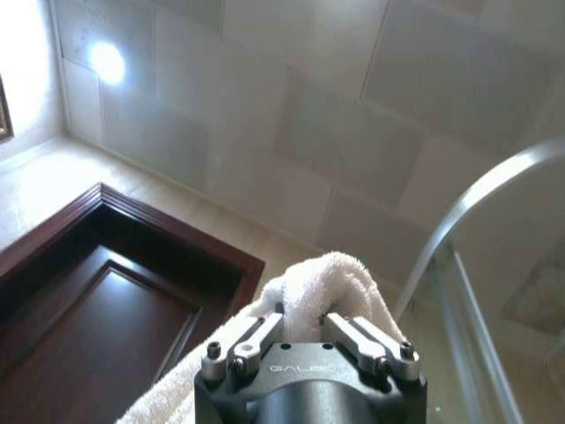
- depth offset the surface at (x=43, y=81) relative to the surface at (x=545, y=49): 1.3 feet
- depth offset the surface at (x=237, y=148) relative to the surface at (x=57, y=292): 0.9 feet
- camera range to the surface at (x=12, y=177): 4.0 feet
- the surface at (x=477, y=227) range from camera: 3.9 feet
- camera depth of the surface at (x=340, y=184): 4.2 feet
